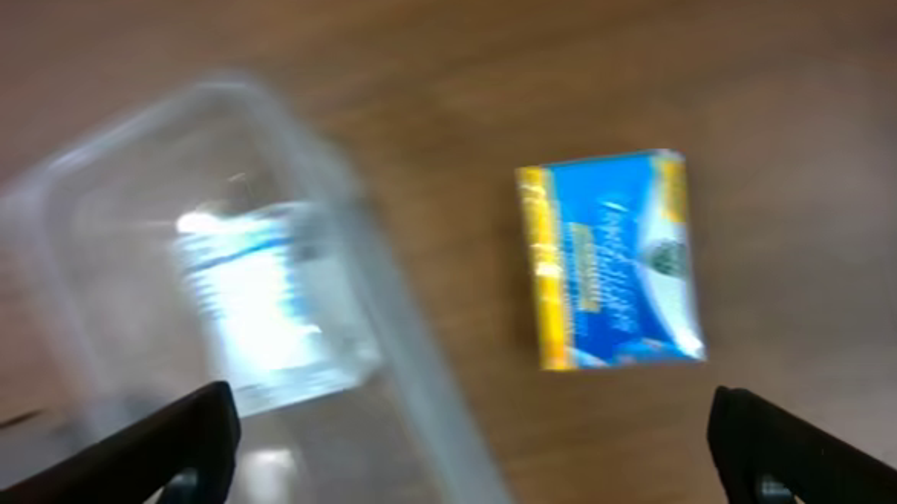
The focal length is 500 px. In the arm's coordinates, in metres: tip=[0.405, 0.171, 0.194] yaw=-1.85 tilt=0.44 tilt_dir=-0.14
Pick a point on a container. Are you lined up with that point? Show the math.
Container: pixel (358, 432)
Spot straight below the gripper: (509, 287)
Gap right in the image: about -0.094 m
Gap up in the image: about -0.093 m
Image right, in the arm's axes = (cos(yaw), sin(yaw)) = (cos(-1.85), sin(-1.85)) = (-0.276, -0.961)
Image up, in the arm's axes = (-sin(yaw), cos(yaw)) = (0.961, -0.276)
Move = gap right * image right + gap up * image up = -0.094 * (-0.276, -0.961) + (-0.093) * (0.961, -0.276) = (-0.063, 0.116) m
Goal = tip + move = (0.405, 0.171) + (-0.063, 0.116) = (0.342, 0.287) m
Distance to move = sqrt((-0.063)^2 + 0.116^2) = 0.132 m
Lined up (within 0.02 m)? 0.132 >= 0.02, so no
